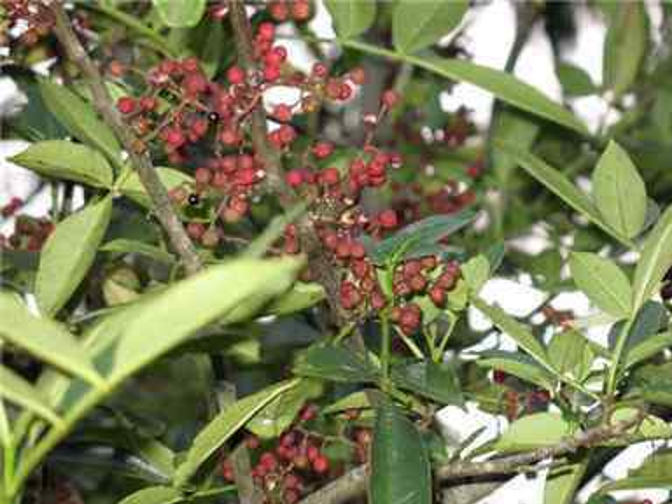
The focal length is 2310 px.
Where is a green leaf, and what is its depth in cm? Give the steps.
Position in the image: (189, 310)
Edge pixels: (100, 363), (298, 258)
Size in pixels = sqrt((298 - 100)**2 + (363 - 258)**2) = 224 px
True size ~ 5.5 cm
Depth = focal length * true size / size in pixels = 2310 * 5.5 / 224 = 56.7 cm
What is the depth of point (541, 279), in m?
1.105
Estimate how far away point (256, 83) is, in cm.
80.8
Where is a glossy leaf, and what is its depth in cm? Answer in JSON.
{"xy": [399, 494], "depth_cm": 74.0}
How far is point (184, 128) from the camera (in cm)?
84.3
